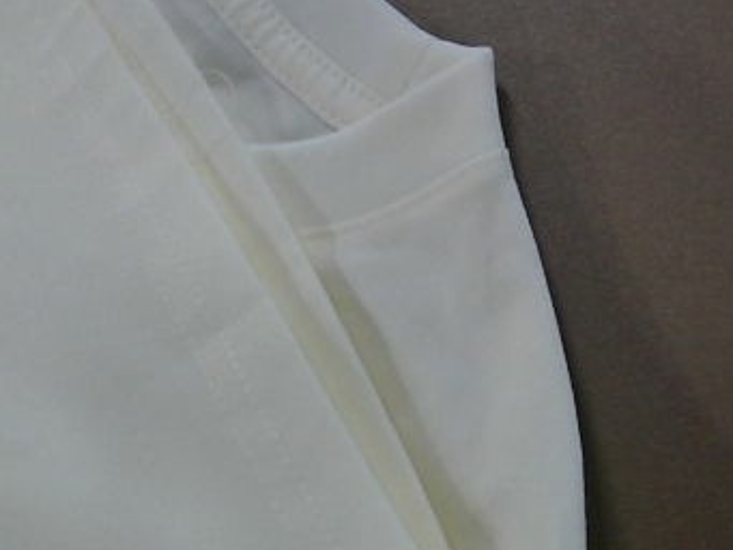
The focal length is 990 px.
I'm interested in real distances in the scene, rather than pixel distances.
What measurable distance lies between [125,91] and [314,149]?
52 millimetres

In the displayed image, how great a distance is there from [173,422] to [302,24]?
0.306 ft

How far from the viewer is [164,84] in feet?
0.774

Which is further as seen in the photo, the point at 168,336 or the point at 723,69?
the point at 168,336

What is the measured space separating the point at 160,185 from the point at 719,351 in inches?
5.04

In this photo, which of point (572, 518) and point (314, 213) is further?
point (314, 213)

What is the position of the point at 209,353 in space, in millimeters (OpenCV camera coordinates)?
(-34, 17, 220)

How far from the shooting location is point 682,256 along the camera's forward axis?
0.192 m

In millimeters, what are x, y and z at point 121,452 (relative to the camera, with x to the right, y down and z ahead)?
(-53, 39, 224)

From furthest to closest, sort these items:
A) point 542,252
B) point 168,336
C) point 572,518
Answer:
point 168,336, point 542,252, point 572,518

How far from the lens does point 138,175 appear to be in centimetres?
23.4

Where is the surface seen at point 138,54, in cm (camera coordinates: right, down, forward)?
(-5.3, -5.2, 24.0)

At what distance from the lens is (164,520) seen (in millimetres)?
216

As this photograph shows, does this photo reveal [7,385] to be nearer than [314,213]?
No

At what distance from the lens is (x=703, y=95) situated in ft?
0.644

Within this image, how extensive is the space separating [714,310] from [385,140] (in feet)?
0.253

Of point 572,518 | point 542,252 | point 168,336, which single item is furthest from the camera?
point 168,336

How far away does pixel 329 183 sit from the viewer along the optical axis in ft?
0.708

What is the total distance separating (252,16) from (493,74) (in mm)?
60

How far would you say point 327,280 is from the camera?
0.694 feet

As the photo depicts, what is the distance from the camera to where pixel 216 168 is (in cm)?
22.6

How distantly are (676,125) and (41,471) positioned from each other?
6.14 inches

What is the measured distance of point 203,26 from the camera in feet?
0.776
